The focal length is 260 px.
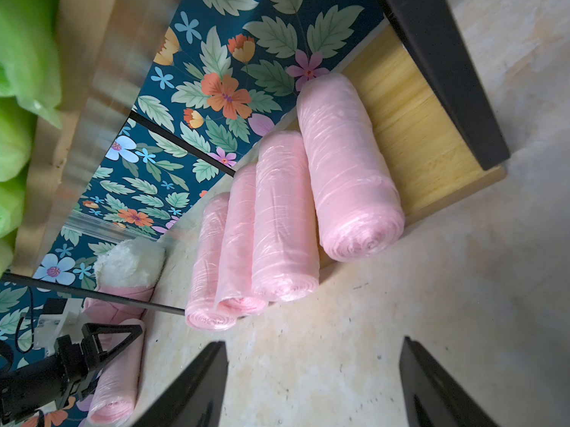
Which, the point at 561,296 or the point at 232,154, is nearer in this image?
the point at 561,296

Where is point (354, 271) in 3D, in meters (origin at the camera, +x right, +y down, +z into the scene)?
(0.051, 0.039, 0.180)

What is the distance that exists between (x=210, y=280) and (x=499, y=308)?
209 mm

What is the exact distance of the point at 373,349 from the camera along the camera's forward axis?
0.492 feet

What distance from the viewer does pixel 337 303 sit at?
0.18 m

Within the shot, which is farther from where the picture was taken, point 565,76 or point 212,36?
point 212,36

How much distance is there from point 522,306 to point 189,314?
9.00 inches

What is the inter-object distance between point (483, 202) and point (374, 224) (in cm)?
6.2

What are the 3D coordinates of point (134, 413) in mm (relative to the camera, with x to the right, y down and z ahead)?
(-215, 268, 389)

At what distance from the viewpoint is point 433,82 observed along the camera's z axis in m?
0.09

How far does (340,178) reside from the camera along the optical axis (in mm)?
147

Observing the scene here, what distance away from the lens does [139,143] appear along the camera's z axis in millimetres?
519

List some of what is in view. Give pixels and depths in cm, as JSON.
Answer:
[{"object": "bottom board", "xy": [415, 118], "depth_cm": 17.5}]

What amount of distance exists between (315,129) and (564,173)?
0.14 metres

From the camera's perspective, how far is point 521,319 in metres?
0.10

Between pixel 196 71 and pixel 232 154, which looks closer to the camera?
pixel 196 71

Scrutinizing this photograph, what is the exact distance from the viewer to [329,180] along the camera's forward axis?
0.497 feet

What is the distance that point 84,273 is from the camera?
2.401ft
